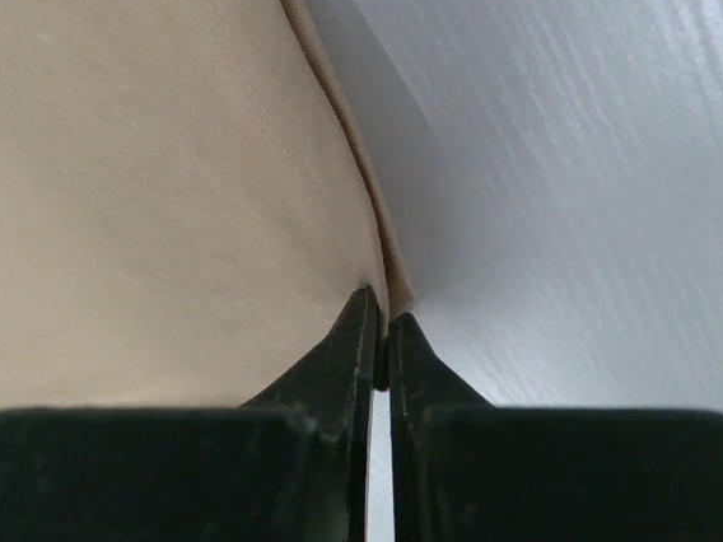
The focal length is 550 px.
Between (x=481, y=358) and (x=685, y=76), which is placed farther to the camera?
(x=481, y=358)

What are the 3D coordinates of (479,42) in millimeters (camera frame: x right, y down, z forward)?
(25, -48, 113)

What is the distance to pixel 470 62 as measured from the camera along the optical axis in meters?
0.116

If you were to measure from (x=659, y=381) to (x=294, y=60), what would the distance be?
0.433 feet

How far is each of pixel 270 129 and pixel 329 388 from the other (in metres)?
0.066

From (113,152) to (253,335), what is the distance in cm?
6.3

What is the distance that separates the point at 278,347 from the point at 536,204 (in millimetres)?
85

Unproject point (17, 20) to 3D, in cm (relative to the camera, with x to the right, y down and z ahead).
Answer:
(-7.6, -5.6, 12.5)

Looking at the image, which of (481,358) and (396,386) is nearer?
(396,386)

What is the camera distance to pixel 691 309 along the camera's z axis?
13.8 centimetres

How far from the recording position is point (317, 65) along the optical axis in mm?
119

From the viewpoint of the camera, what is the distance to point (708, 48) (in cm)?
10.3

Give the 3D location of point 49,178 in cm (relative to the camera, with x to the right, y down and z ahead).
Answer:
(-8.0, -2.4, 14.6)

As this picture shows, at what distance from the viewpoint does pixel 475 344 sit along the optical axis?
0.161 m

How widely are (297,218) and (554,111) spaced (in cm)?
6.6

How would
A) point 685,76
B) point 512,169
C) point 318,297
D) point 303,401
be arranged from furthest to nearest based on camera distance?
point 318,297 → point 512,169 → point 685,76 → point 303,401

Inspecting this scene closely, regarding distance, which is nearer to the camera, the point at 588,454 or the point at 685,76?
the point at 588,454

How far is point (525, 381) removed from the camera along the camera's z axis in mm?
165

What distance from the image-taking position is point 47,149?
0.141 metres

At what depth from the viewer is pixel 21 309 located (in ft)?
0.570

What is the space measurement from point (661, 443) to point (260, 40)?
11.1cm

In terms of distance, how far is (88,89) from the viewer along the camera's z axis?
0.428 feet

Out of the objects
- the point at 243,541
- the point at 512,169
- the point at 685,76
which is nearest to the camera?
the point at 243,541
